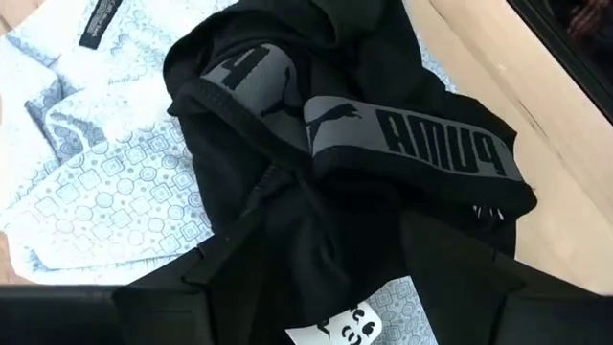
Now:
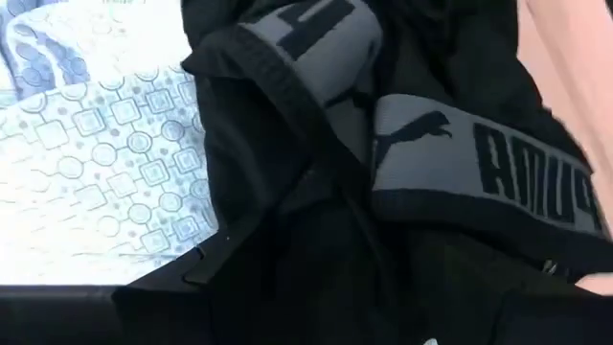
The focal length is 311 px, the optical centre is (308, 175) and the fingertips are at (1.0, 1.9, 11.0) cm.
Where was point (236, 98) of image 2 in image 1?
[206, 125]
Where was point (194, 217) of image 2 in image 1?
[195, 221]
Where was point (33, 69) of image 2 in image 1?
[67, 143]
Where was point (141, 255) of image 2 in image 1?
[160, 256]
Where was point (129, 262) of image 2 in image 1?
[153, 262]
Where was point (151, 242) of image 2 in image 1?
[167, 245]
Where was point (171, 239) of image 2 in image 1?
[181, 240]
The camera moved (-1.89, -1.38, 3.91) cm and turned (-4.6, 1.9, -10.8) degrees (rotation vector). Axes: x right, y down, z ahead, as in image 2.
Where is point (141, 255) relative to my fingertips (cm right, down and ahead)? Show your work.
Same point in image 1: (160, 256)
Lens distortion: small
Corrected for the turn = (160, 256) rotated by (4.6, -1.9, 10.8) degrees = (139, 201)
Disparity in y = 201 - 255 = -54 px
Pixels from centre = 201 - 175 = 26 px
Depth = (focal length * move down - pixels from centre * move ahead) / disparity = (311 * (-1.38) - 26 * 3.91) / (-54) = (-429.18 - 101.66) / (-54) = -530.84 / (-54) = 9.8 cm
Right of the camera = (x - centre x) * depth / focal length = (141 - 308) * 9.8 / 311 = -5.3 cm
Down from the camera = (y - centre y) * depth / focal length = (255 - 175) * 9.8 / 311 = 2.5 cm
Offset = (right, down, depth) - fingertips = (-5.3, 2.5, 9.8) - (1.0, 1.9, 11.0) = (-6.3, 0.6, -1.2) cm
Between the fingers? no
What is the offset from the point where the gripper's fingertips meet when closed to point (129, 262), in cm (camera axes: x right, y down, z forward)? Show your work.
Same point in image 1: (153, 262)
Lens distortion: small
Corrected for the turn = (153, 262) rotated by (4.6, -1.9, 10.8) degrees = (131, 206)
Disparity in y = 206 - 262 = -56 px
Pixels from centre = 206 - 175 = 31 px
Depth = (focal length * move down - pixels from centre * move ahead) / disparity = (311 * (-1.38) - 31 * 3.91) / (-56) = (-429.18 - 121.21) / (-56) = -550.39 / (-56) = 9.8 cm
Right of the camera = (x - centre x) * depth / focal length = (129 - 308) * 9.8 / 311 = -5.6 cm
Down from the camera = (y - centre y) * depth / focal length = (262 - 175) * 9.8 / 311 = 2.7 cm
Offset = (right, down, depth) - fingertips = (-5.6, 2.7, 9.8) - (1.0, 1.9, 11.0) = (-6.6, 0.8, -1.2) cm
Between the fingers? no
